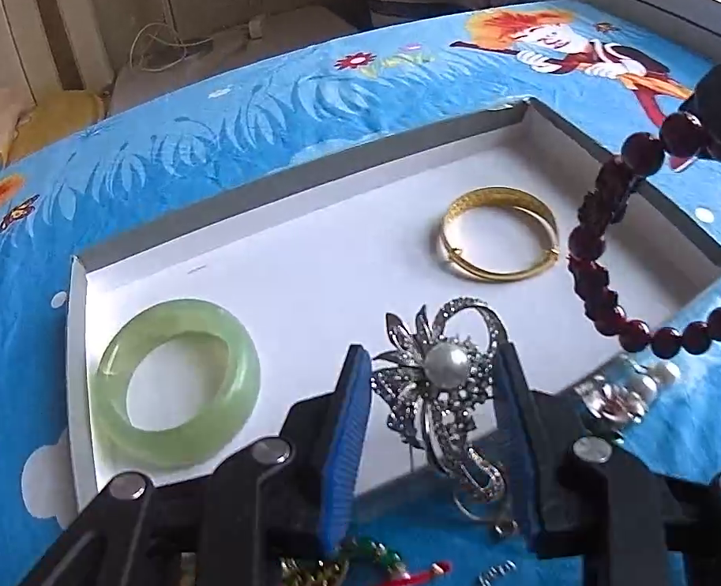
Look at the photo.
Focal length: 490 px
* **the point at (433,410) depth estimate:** 5.2 inches
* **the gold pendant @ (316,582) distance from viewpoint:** 5.7 inches
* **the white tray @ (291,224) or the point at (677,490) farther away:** The white tray @ (291,224)
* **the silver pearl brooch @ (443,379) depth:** 5.2 inches
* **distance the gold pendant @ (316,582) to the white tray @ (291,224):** 7.2 inches
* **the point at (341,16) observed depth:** 38.8 inches
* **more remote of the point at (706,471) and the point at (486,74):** The point at (486,74)
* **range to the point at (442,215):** 10.1 inches
